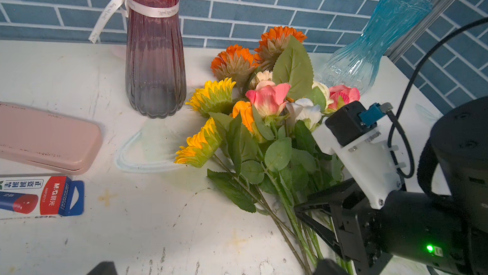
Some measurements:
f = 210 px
* **the pink rose located at (268, 95) up/down from approach axis (gripper frame) (meters; positive means up):** 0.004
* **tool tip to the pink case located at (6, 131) along axis (meters):** 0.192
* **forward reach from the jaw tips to the pink rose located at (268, 95) (meters):** 0.254
* **L/R of the pink case w.r.t. gripper:** left
